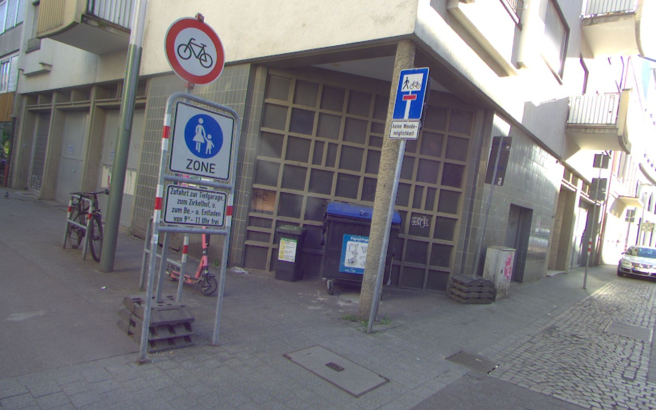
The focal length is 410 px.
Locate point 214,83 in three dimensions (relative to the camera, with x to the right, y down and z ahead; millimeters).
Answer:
(-1116, -1155, 4115)

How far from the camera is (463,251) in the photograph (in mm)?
7740

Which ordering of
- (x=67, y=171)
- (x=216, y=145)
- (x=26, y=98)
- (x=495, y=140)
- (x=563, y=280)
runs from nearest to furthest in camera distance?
(x=216, y=145)
(x=495, y=140)
(x=563, y=280)
(x=67, y=171)
(x=26, y=98)

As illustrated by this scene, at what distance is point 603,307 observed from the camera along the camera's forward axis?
8.93 meters

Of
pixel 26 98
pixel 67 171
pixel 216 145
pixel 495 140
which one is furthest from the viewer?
pixel 26 98

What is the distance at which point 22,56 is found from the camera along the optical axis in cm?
1637

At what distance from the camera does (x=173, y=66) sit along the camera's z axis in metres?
3.80

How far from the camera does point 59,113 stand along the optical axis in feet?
48.8

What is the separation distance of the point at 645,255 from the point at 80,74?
24453mm

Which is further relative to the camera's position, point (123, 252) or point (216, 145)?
point (123, 252)

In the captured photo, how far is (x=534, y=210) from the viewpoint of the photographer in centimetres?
1051

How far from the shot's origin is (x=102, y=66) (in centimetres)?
1183

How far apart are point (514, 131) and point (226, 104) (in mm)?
5958

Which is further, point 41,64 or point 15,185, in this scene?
point 15,185

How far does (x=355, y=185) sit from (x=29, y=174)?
16.0 metres

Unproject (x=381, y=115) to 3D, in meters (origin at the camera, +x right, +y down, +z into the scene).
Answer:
(1.04, -1.64, 7.73)

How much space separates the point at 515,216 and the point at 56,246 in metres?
10.3

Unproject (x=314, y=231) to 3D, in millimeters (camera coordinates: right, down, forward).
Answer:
(-242, 467, 7648)

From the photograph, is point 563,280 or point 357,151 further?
point 563,280

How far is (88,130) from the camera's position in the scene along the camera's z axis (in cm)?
1241

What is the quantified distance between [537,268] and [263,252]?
8252mm

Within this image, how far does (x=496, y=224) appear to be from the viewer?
8385mm

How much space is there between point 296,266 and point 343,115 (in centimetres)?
280
